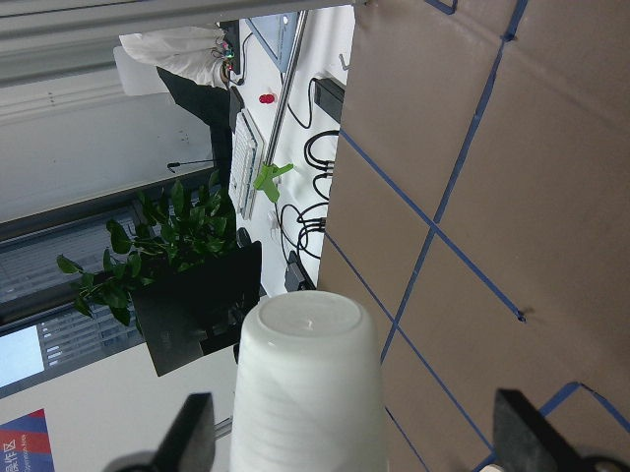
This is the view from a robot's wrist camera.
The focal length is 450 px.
How far back from the lens is the spot at (588, 35)? Reply in plain English.
The camera is 36 cm from the spot at (588, 35).
How much distance separates the camera from the spot at (271, 224)? Reply in plain English.
It's roughly 136 cm from the lens.
How far is the spot at (257, 48) from the spot at (178, 73)? Reply in plain English.
Estimated: 64 cm.
Seen from the camera, which is farther off, the spot at (178, 73) or the spot at (396, 95)? Reply in plain English.
The spot at (178, 73) is deeper.
Tell me how far it is between the spot at (271, 224) and the spot at (588, 35). Reply in plain English.
Looks like 107 cm.
